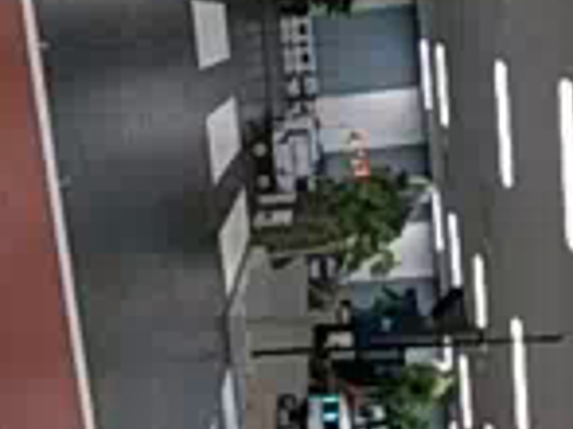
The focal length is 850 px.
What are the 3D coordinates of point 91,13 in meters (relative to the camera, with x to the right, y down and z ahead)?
(-0.933, -0.957, 3.903)

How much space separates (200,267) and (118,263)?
1.905 meters

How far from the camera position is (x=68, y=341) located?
3292 millimetres

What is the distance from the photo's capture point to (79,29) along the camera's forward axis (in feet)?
12.165

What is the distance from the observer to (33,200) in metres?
3.056

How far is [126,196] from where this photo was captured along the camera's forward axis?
4.246m

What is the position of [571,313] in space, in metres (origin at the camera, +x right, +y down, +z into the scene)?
(2.181, 0.760, 6.874)

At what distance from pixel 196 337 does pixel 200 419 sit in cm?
52.2

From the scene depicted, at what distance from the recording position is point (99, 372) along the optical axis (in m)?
3.639

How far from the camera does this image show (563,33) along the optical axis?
20.633ft

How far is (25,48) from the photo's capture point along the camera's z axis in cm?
306.5

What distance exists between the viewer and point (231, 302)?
692.9 centimetres

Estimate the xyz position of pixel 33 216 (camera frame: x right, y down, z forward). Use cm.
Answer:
(-93.9, 0.8, 304.8)

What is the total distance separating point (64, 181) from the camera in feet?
11.063
